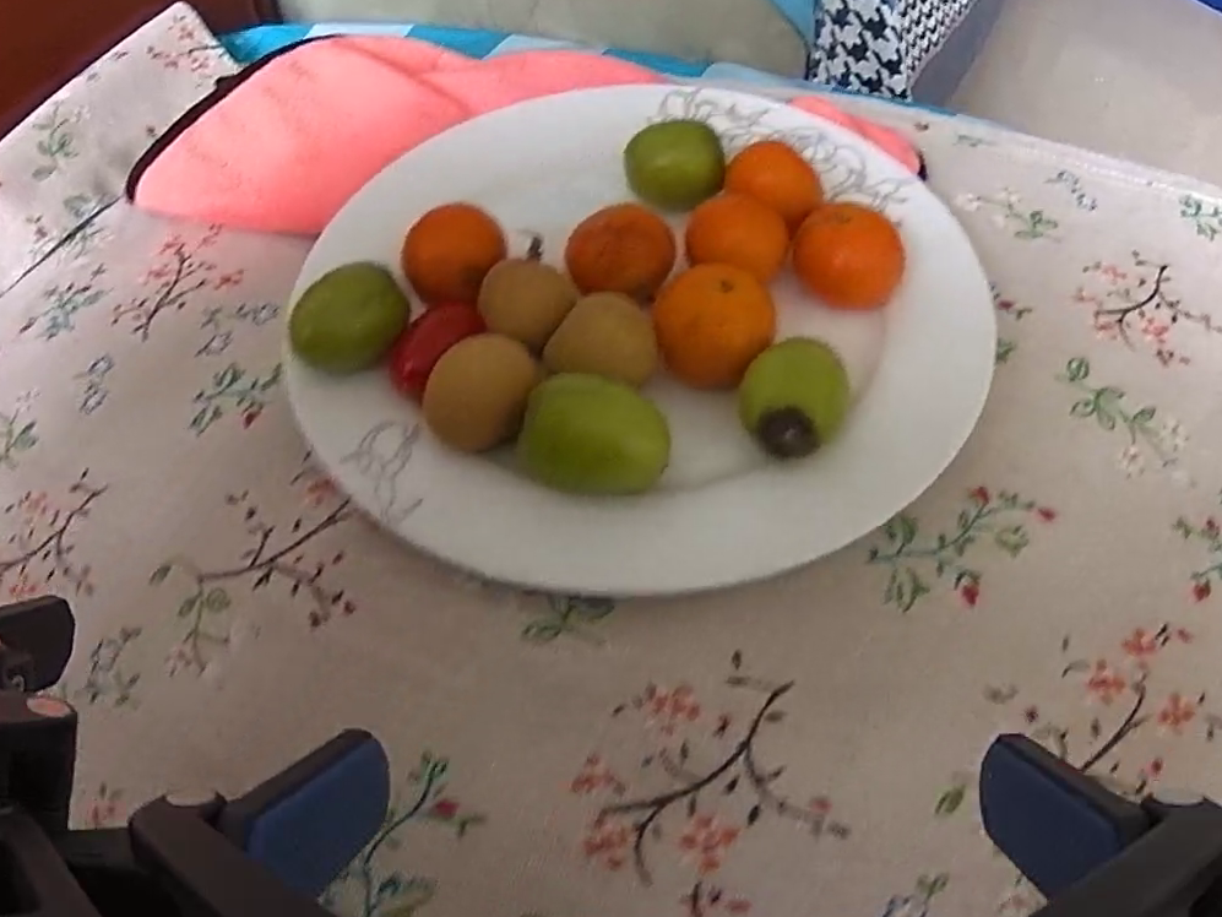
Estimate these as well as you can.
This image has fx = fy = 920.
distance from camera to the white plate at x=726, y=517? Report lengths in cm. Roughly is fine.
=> Seen from the camera, the white plate at x=726, y=517 lies at a depth of 22 centimetres.
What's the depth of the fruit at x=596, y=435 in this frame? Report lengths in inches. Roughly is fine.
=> The fruit at x=596, y=435 lies at roughly 8 inches from the camera.
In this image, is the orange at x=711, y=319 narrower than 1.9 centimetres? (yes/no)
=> no
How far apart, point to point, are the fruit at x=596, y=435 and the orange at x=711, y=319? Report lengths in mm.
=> Taking depth into account, the fruit at x=596, y=435 and the orange at x=711, y=319 are 45 millimetres apart.
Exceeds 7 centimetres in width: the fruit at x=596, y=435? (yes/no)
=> no
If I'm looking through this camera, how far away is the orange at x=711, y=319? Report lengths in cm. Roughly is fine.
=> The distance between the lens and the orange at x=711, y=319 is 23 centimetres.
